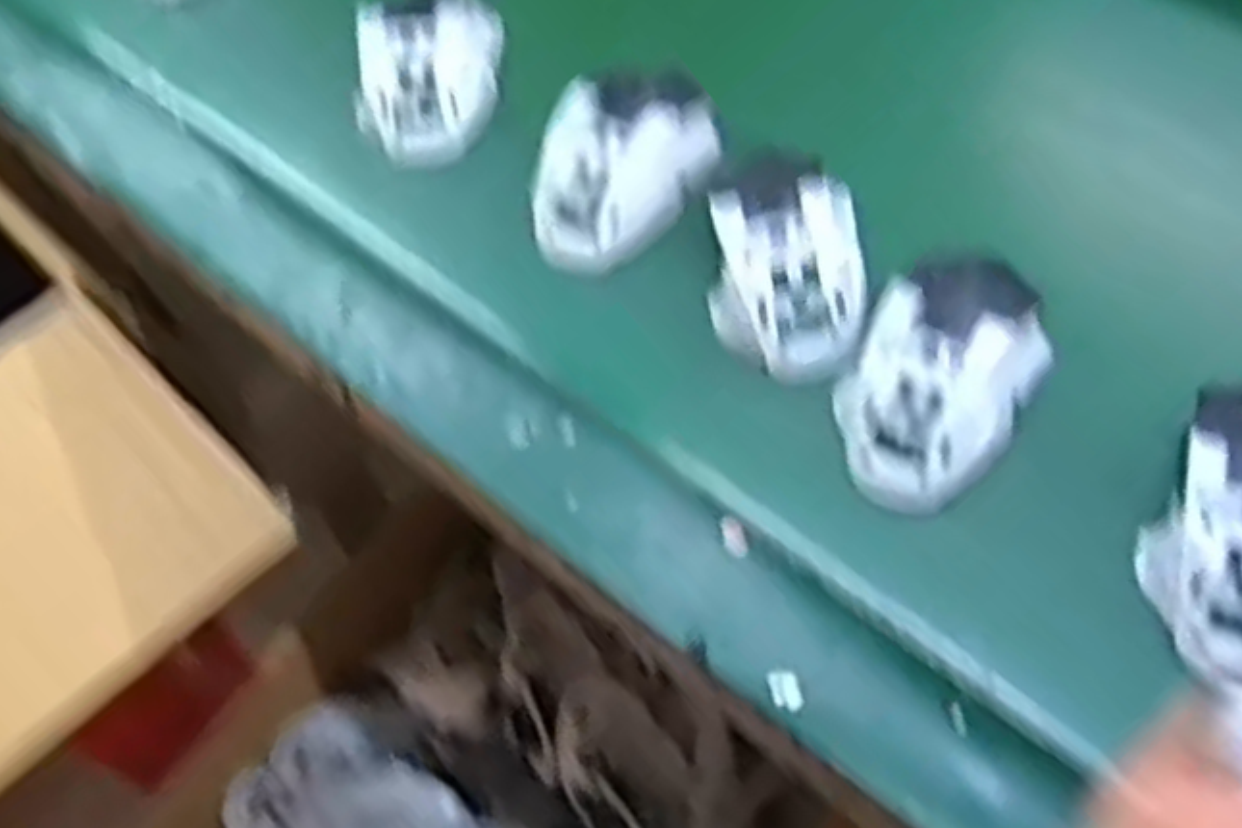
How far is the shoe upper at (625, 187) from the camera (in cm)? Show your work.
Edge pixels: (604, 75), (603, 276)
Physical size ~ 9.4 cm
Size in the image = sqrt((604 - 603)**2 + (276 - 75)**2) = 201 px
Focal length ~ 1270 px
Distance = focal length * physical size / size in the image = 1270 * 9.4 / 201 = 59.4 cm
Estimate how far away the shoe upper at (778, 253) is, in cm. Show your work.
Edge pixels: (785, 153), (785, 384)
Physical size ~ 9.9 cm
Size in the image = 384 - 153 = 231 px
Distance = focal length * physical size / size in the image = 1270 * 9.9 / 231 = 54.4 cm
